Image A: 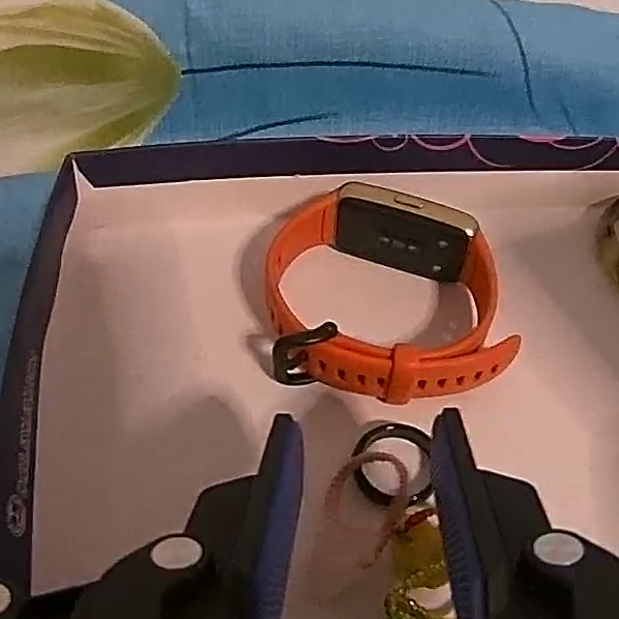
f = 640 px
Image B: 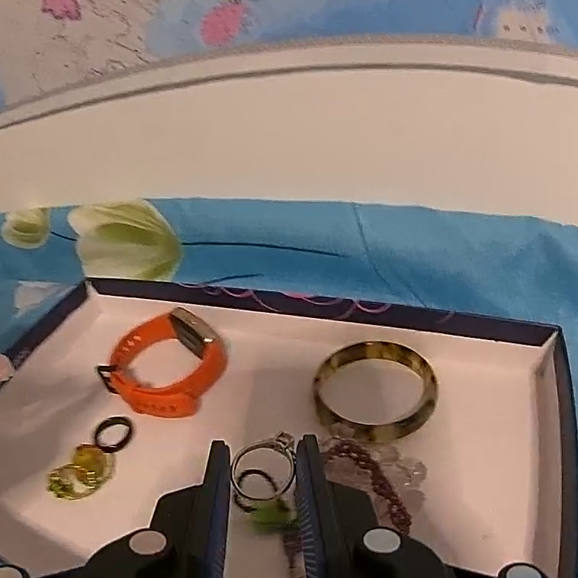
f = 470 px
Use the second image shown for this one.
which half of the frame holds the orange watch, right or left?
Left.

